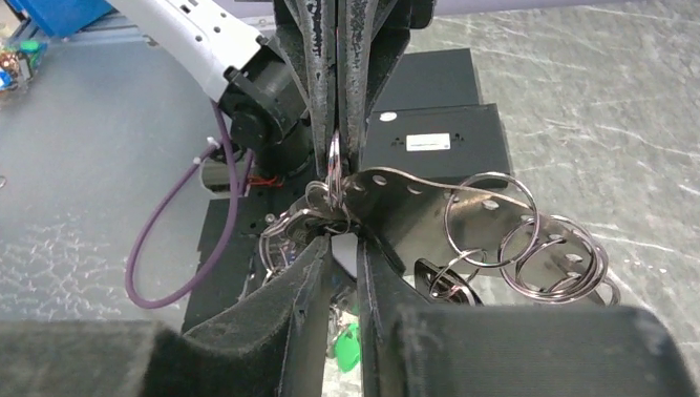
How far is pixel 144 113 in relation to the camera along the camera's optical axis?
0.621m

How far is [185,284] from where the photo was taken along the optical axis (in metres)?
0.463

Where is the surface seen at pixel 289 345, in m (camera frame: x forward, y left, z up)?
(0.072, 0.010, -0.023)

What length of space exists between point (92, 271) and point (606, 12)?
716 millimetres

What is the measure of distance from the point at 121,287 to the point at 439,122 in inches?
14.95

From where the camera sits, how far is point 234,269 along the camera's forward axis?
0.464 m

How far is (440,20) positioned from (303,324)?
2.098ft

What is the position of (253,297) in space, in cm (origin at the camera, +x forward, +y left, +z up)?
(9.5, 2.0, -2.0)

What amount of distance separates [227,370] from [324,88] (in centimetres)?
8.9

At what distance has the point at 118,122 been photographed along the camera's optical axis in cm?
61.9

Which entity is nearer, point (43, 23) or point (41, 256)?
point (41, 256)

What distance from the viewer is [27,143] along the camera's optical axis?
0.623m

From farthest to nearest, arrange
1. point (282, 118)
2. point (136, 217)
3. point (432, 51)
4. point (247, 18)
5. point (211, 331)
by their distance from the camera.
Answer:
point (247, 18), point (432, 51), point (136, 217), point (282, 118), point (211, 331)

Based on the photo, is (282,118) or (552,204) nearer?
(282,118)

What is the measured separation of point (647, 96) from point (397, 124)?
29.3 cm

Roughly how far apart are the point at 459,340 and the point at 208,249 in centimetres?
47.6

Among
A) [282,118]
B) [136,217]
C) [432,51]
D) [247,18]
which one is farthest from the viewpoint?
[247,18]

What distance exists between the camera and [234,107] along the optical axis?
0.415 metres

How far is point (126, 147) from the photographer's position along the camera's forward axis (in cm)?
58.8

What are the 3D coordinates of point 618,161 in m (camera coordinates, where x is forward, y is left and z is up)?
(0.470, -0.284, 0.039)

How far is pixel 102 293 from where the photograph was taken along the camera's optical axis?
472 millimetres

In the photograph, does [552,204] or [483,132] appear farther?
[483,132]

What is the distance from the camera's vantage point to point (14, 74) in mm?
666
